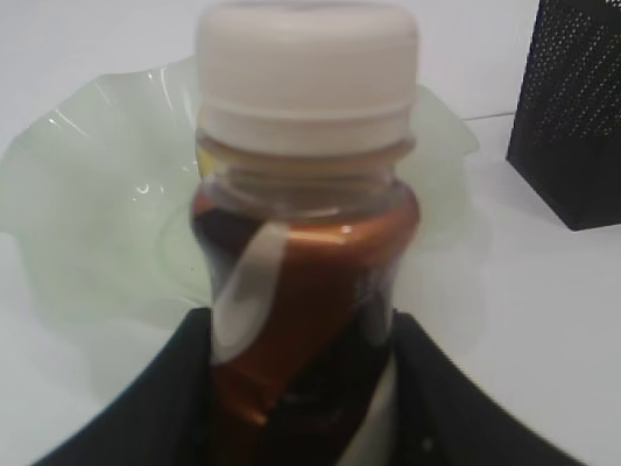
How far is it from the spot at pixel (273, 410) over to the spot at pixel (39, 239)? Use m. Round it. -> Approximately 0.18 metres.
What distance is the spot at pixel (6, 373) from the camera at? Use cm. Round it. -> Estimated at 24 centimetres.
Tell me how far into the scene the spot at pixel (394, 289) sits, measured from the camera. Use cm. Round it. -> Depth: 27 centimetres.
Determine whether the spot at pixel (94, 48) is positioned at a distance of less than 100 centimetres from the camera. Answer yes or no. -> yes
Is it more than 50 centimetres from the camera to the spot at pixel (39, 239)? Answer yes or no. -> no
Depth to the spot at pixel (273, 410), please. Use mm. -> Around 88 millimetres.
